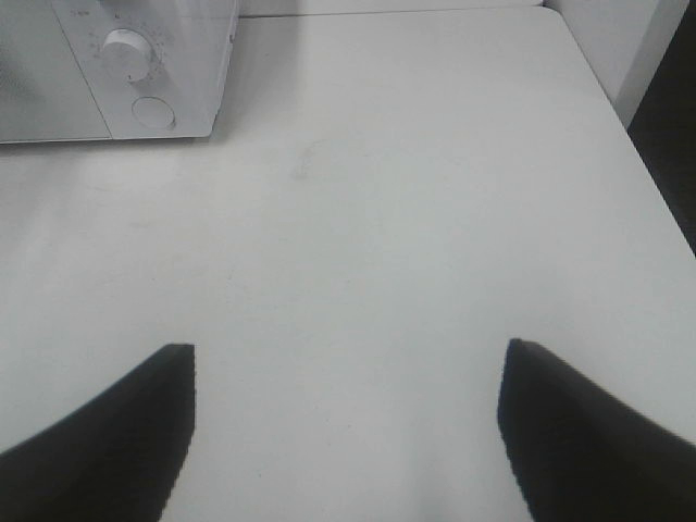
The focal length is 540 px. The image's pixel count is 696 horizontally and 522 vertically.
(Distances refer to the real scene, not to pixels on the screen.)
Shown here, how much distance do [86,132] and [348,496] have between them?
392mm

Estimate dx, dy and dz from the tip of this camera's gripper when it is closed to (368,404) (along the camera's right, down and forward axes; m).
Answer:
(0.013, 0.078, 0.243)

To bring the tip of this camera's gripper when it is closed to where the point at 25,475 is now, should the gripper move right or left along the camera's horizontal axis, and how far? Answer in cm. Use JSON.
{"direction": "left", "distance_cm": 4.1}

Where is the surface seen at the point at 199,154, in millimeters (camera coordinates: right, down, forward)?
(-142, -82, 523)

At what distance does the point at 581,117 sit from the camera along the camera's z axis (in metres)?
0.554

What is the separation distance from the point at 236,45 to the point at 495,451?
0.523 m

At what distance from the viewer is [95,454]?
0.247 ft

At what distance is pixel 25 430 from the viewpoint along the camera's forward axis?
0.358m

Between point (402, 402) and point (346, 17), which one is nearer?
point (402, 402)

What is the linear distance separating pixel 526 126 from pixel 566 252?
16.1cm

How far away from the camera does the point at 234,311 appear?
41.2 centimetres

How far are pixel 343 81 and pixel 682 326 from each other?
1.304 feet

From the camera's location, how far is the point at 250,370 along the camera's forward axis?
381 mm

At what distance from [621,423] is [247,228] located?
0.402 metres

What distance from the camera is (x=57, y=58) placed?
17.51 inches

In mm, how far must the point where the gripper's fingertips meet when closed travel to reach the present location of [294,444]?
250

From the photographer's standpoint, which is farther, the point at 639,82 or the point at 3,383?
the point at 639,82

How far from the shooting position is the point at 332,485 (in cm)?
33.2

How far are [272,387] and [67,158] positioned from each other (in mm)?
319

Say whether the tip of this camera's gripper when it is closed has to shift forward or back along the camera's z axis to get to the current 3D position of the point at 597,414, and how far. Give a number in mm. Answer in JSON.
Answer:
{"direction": "back", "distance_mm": 35}

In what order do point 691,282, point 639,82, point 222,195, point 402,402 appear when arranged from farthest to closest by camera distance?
point 639,82 → point 222,195 → point 691,282 → point 402,402

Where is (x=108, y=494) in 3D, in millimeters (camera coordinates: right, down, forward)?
(-34, 36, 78)

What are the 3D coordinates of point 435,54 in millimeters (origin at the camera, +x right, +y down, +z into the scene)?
(101, -214, 629)

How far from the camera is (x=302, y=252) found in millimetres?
446

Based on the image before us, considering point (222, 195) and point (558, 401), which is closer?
point (558, 401)

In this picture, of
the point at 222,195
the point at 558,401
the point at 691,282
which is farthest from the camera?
the point at 222,195

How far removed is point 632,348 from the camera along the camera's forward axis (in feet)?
1.269
